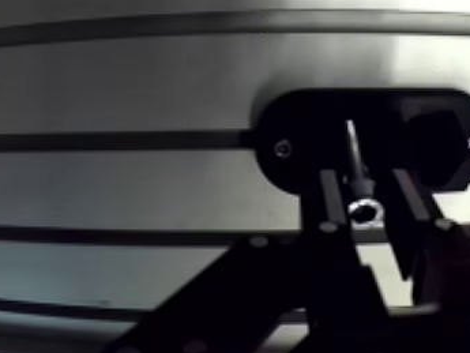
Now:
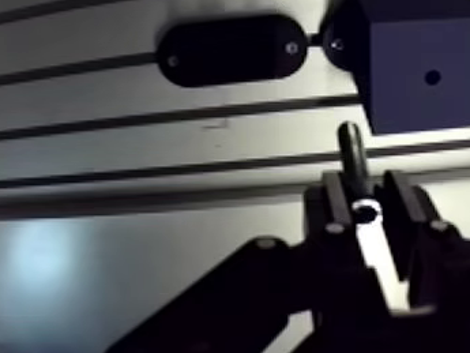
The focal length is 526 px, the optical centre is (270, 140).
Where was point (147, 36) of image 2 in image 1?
[240, 103]
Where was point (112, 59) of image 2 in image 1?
[165, 135]
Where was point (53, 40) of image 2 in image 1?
[70, 89]
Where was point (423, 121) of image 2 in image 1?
out of view
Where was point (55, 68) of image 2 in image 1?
[65, 139]
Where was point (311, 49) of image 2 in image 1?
out of view
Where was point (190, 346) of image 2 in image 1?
on the gripper
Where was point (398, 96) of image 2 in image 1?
out of view
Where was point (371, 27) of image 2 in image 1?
out of view
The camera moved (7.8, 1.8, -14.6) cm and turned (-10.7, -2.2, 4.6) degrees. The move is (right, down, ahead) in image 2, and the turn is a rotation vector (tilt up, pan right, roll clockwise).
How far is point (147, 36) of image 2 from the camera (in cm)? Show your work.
Same point in image 1: (240, 103)
Lens distortion: small
Corrected for the turn = (240, 103) rotated by (10.7, 2.2, -4.6) degrees = (253, 4)
Disparity in x = 253 − 147 = 106 px
Pixels from centre = 253 − 270 = -17 px
Depth = (focal length × move right − pixels from centre × move ahead) ÷ disparity = (526 × 7.8 − (-17) × (-14.6)) ÷ 106 = (4102.8 − 248.2) ÷ 106 = 3854.6 ÷ 106 = 36.4 cm
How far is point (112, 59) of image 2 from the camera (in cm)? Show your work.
Same point in image 1: (165, 135)
Lens distortion: too large to triangulate
Depth by eye ≈ 37.2 cm
